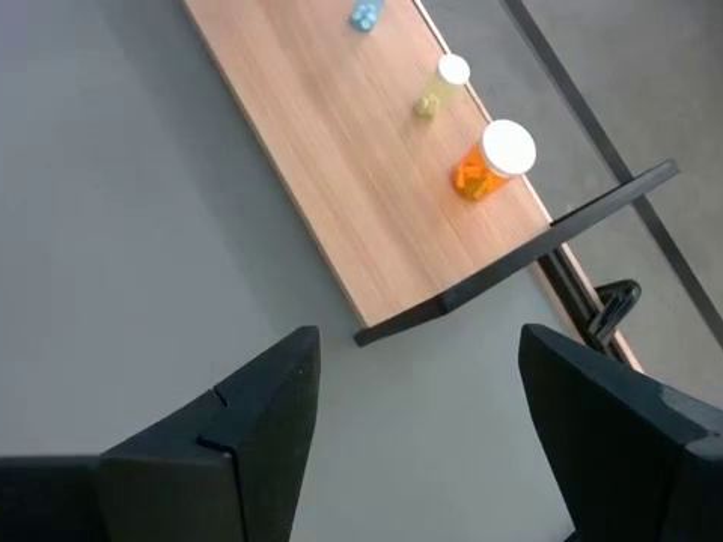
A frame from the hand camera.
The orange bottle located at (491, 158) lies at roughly 356 millimeters from the camera.
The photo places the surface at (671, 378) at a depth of 1444 millimeters.
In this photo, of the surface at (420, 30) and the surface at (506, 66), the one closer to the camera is the surface at (420, 30).
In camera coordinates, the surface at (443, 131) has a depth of 427 millimeters.
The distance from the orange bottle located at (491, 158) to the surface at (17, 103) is 367 millimeters.
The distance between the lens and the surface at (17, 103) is 387 millimeters.
